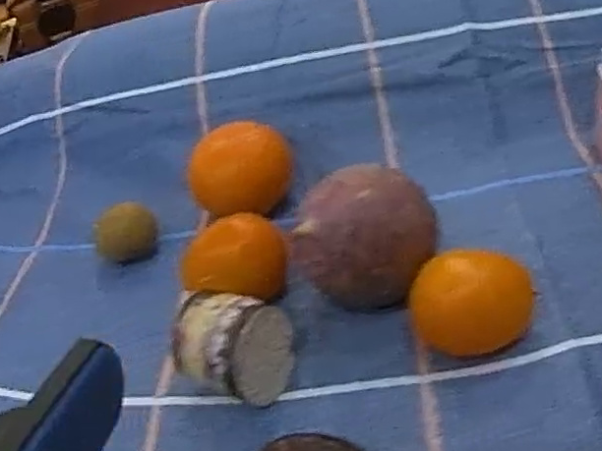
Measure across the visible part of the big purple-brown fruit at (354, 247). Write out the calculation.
True size ≈ 4.9 cm
Opposite edges: (323, 297), (403, 173)
Size in the image = √((403 - 323)² + (297 - 173)²) = 148 px
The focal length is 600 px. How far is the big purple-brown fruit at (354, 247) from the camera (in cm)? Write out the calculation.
Distance = focal length · true size / size in the image = 600 · 4.9 / 148 = 19.9 cm
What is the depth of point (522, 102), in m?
0.286
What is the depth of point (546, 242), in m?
0.225
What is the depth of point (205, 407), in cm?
18.4
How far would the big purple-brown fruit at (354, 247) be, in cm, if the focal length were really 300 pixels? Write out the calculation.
Distance = focal length · true size / size in the image = 300 · 4.9 / 148 = 9.9 cm
